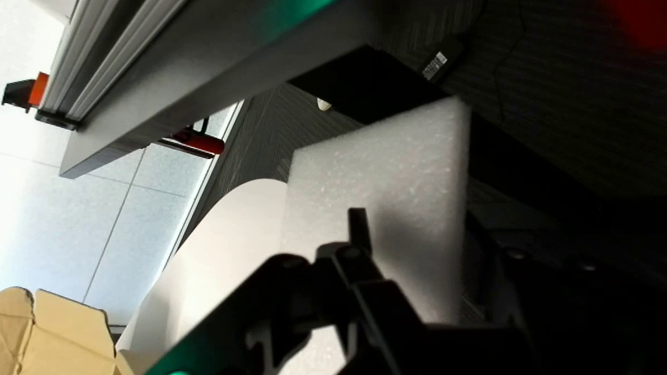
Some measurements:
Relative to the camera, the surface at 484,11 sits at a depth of 116.3 cm.
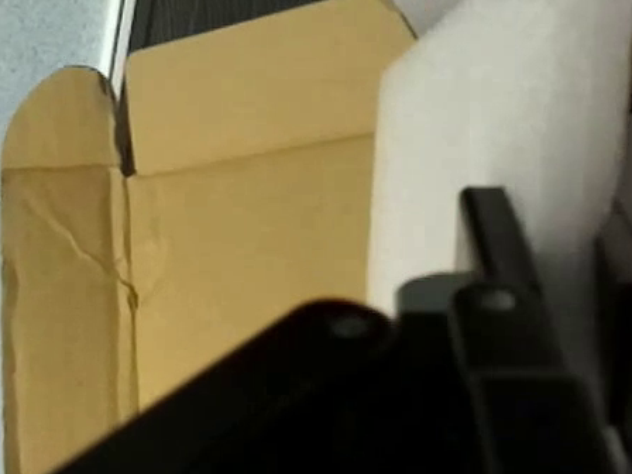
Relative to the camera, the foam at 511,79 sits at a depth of 17.2 cm.
